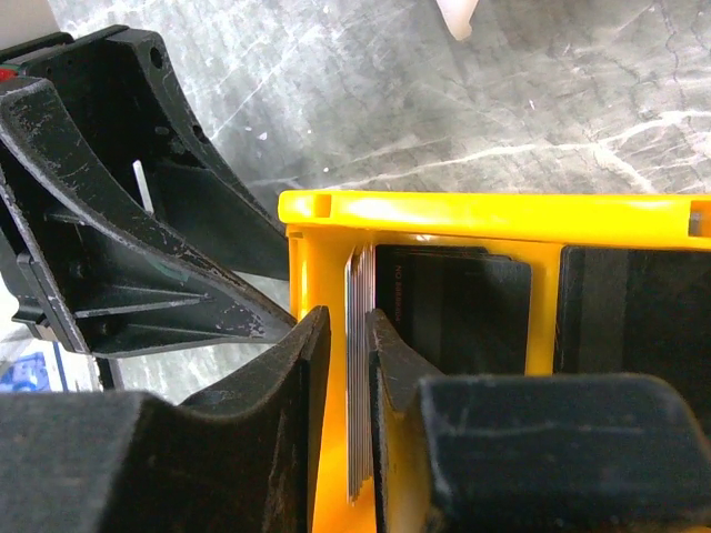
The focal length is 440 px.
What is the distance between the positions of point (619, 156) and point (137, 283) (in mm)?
181

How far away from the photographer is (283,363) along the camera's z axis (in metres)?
0.10

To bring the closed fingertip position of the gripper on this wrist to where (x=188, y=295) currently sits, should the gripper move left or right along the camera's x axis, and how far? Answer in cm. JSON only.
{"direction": "left", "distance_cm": 6.3}

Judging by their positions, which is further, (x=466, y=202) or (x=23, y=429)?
(x=466, y=202)

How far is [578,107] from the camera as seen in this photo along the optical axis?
157mm

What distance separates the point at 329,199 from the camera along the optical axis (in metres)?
0.13

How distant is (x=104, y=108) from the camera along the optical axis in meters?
0.16

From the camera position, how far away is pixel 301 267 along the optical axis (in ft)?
0.56

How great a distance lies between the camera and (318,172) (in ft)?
0.73

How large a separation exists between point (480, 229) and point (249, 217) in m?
0.12

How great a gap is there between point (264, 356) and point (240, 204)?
105 mm

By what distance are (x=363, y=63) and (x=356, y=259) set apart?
0.334ft

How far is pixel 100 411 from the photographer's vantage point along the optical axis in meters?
0.03

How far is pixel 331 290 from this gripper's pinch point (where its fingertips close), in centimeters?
2.8

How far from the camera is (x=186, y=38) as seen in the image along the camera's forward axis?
0.903 feet

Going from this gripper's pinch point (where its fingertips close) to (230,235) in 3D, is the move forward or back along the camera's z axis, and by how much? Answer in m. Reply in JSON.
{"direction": "forward", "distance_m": 0.050}

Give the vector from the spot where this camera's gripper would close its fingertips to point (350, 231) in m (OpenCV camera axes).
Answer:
(-0.002, -0.029, 0.014)

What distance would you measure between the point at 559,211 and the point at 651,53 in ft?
0.31

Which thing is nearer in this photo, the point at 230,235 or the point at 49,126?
the point at 49,126

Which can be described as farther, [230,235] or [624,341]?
[230,235]

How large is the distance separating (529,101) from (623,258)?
0.07 meters

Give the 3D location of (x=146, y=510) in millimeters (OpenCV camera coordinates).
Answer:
(-16, 19, 33)

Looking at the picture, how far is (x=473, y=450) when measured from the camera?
31 millimetres

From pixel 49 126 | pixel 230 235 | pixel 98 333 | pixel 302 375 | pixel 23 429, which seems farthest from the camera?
pixel 230 235

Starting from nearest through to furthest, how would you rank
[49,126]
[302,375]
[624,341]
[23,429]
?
[23,429], [302,375], [49,126], [624,341]

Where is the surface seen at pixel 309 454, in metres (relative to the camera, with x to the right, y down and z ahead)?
(-0.012, 0.043, 0.098)

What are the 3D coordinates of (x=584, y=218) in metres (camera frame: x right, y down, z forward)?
(0.046, -0.009, 0.091)
